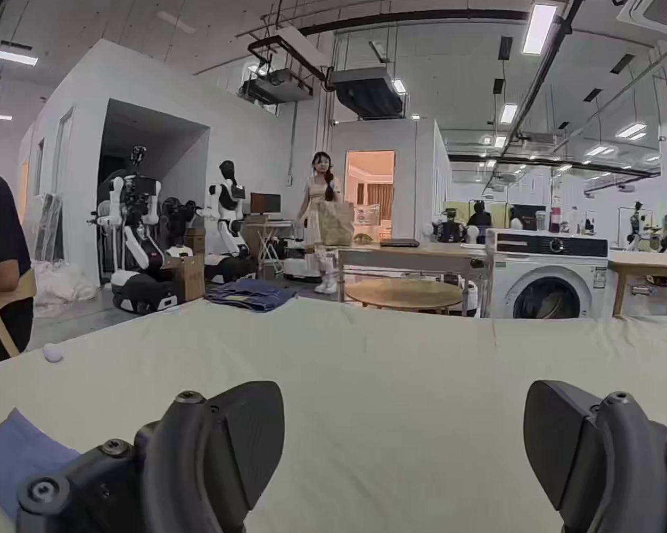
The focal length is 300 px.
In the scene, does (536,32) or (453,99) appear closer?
(536,32)

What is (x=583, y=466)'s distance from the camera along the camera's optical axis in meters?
0.058

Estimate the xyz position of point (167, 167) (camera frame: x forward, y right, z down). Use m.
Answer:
(5.006, -3.149, -1.723)

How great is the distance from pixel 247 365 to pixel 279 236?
427.6 cm

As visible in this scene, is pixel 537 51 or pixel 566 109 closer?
pixel 537 51

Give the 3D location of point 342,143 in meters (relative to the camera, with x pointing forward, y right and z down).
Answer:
(6.527, 0.132, -2.781)

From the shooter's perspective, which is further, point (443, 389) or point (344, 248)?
point (344, 248)

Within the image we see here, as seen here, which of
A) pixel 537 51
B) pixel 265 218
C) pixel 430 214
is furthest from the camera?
pixel 430 214

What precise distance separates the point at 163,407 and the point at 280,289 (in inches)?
29.19

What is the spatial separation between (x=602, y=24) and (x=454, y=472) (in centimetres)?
753.2

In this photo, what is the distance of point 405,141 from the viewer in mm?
6002

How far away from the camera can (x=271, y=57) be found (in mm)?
4779

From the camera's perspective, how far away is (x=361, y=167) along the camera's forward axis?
22.750 ft

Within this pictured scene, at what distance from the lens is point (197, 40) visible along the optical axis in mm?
5477

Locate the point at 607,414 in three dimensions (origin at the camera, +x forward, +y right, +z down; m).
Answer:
(0.058, 0.078, 0.048)

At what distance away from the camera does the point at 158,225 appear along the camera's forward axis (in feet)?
14.303

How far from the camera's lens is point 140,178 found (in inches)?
98.20

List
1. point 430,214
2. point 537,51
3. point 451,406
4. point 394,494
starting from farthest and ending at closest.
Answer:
point 430,214, point 537,51, point 451,406, point 394,494

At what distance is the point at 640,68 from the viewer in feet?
11.455

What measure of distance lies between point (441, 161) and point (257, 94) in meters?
4.613

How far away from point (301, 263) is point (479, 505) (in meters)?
3.864

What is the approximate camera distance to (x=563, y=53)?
4435mm

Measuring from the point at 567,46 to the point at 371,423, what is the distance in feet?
26.679
